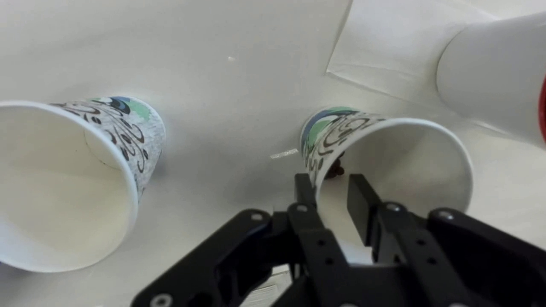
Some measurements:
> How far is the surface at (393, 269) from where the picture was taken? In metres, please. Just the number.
0.095
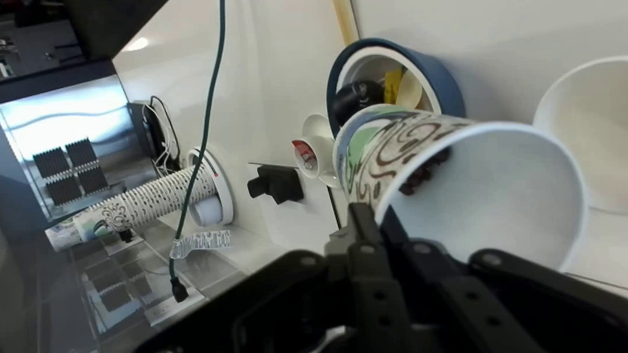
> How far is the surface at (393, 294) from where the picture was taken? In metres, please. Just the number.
0.099
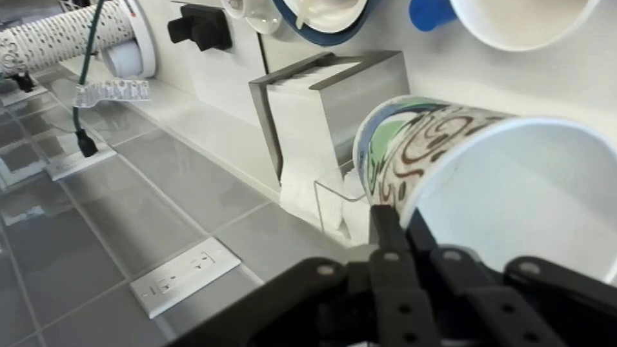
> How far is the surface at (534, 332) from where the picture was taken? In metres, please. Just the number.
0.090
